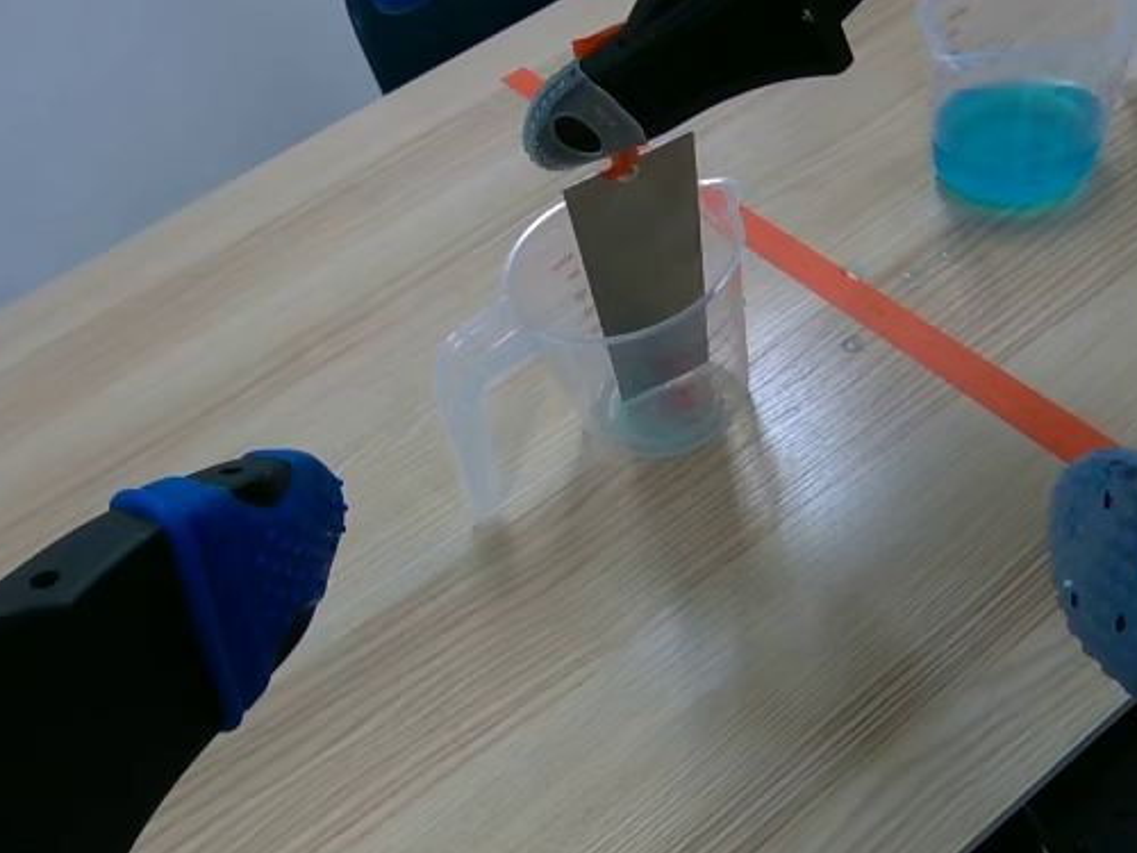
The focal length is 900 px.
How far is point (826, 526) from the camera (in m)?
0.348
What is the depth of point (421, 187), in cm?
56.8
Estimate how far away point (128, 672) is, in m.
0.080
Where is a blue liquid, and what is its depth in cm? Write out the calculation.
Pixel: (1015, 144)
Edges: (935, 144), (1101, 144)
Size in pixels = 1101 - 935 = 166 px
True size ~ 7.3 cm
Depth = focal length * true size / size in pixels = 900 * 7.3 / 166 = 39.6 cm
